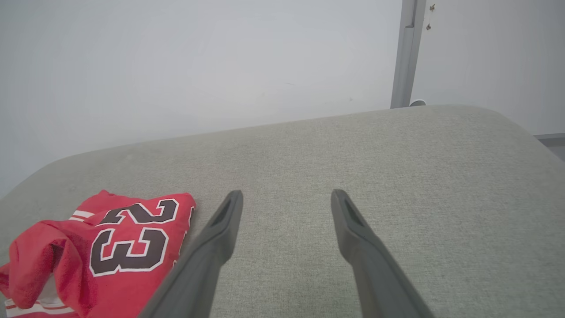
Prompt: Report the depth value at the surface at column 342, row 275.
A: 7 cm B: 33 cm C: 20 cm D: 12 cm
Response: C

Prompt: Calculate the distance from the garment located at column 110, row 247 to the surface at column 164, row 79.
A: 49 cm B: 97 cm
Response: A

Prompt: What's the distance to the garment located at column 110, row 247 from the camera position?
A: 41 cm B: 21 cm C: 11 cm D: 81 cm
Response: B

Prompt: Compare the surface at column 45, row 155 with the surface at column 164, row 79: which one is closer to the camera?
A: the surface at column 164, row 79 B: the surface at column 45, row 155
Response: A

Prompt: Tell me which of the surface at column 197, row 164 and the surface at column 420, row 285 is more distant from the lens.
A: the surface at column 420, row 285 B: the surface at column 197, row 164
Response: B

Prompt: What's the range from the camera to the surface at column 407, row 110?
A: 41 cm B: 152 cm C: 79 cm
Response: A

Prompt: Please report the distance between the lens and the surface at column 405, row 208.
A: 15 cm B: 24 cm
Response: B

